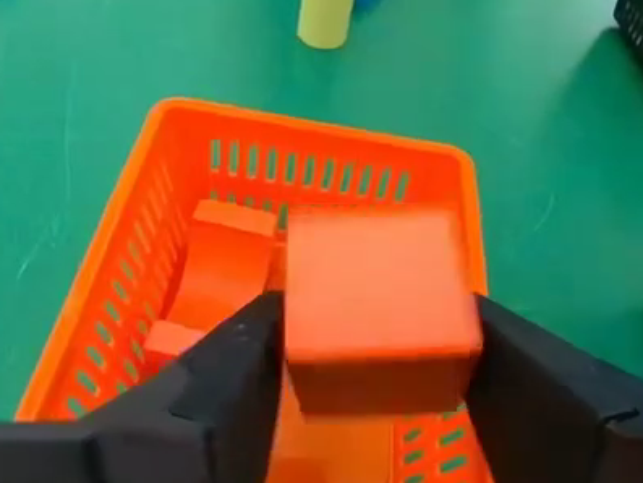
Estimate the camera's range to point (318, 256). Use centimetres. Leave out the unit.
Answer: 9.2
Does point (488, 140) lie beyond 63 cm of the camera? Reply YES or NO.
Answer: NO
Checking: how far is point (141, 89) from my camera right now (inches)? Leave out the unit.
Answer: 10.3
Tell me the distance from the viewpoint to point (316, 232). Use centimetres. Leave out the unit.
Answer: 9.4
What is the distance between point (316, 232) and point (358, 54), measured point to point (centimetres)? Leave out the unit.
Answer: 23.7
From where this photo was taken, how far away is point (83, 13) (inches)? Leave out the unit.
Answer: 11.3
